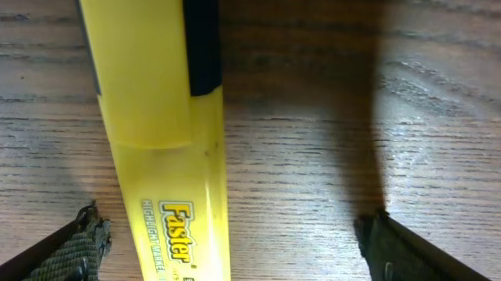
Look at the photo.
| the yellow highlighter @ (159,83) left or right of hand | Left. |
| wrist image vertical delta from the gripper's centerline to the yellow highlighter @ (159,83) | 52 millimetres up. |
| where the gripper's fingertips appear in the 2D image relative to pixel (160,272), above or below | Above. |
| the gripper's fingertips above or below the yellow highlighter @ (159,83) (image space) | Below. |
